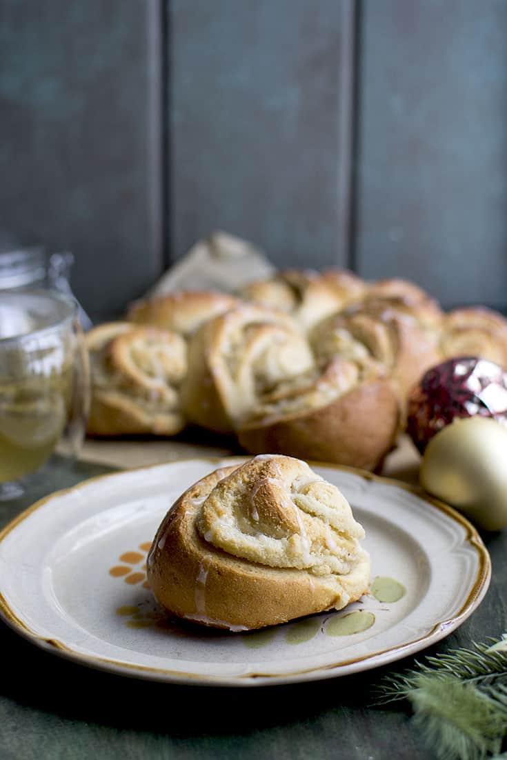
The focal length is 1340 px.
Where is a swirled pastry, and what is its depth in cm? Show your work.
Location: (259, 547)
Endpoints: (147, 564), (363, 532)
Size in pixels = √((363 - 147)² + (564 - 532)²) = 218 px
Physical size ≈ 9.8 cm
Distance from the camera = focal length × physical size / size in pixels = 1340 × 9.8 / 218 = 60.2 cm
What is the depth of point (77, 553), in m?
0.677
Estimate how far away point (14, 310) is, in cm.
80.7
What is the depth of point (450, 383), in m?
0.788
